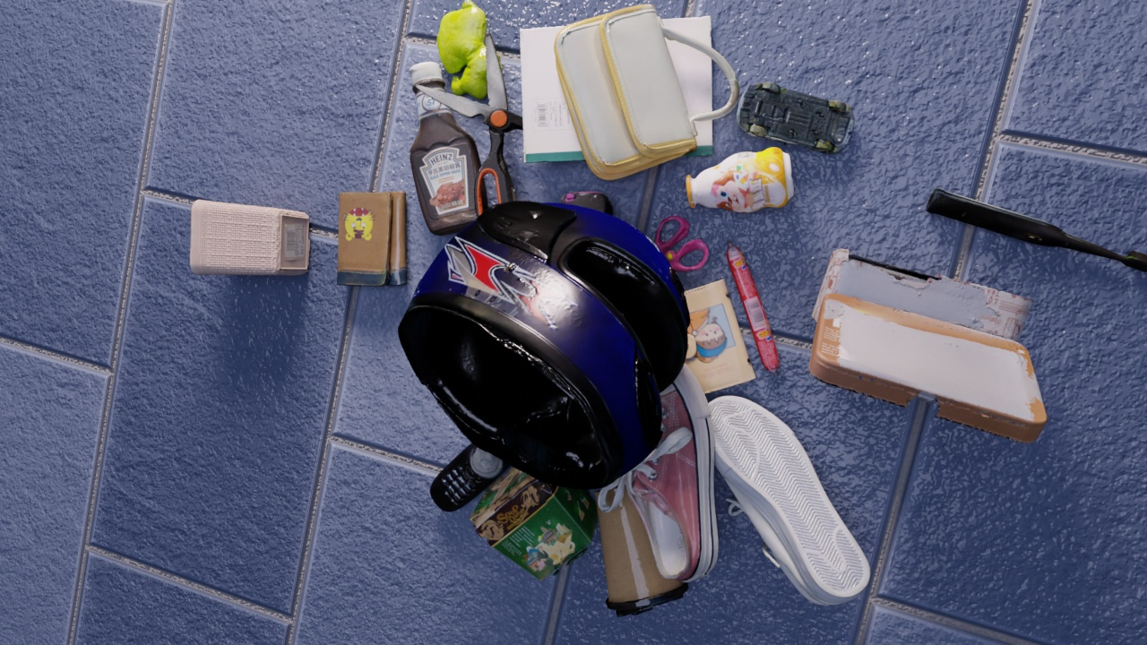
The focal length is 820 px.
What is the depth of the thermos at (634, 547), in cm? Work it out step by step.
Opposite edges: (598, 508), (661, 604)
True size parallel to the image plane ~ 12.7 cm
Size in the image = sqrt((661 - 598)**2 + (604 - 508)**2) = 115 px
Distance = focal length * true size / size in the image = 820 * 12.7 / 115 = 90.6 cm
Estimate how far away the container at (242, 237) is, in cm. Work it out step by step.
Opposite edges: (190, 236), (309, 239)
True size parallel to the image plane ~ 14.6 cm
Size in the image = sqrt((309 - 190)**2 + (239 - 236)**2) = 119 px
Distance = focal length * true size / size in the image = 820 * 14.6 / 119 = 100.6 cm
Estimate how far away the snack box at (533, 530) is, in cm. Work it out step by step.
Opposite edges: (488, 487), (585, 551)
True size parallel to the image plane ~ 13.0 cm
Size in the image = sqrt((585 - 488)**2 + (551 - 487)**2) = 116 px
Distance = focal length * true size / size in the image = 820 * 13.0 / 116 = 91.9 cm
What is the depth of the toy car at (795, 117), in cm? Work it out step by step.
Opposite edges: (741, 103), (850, 132)
True size parallel to the image plane ~ 11.8 cm
Size in the image = sqrt((850 - 741)**2 + (132 - 103)**2) = 113 px
Distance = focal length * true size / size in the image = 820 * 11.8 / 113 = 85.6 cm
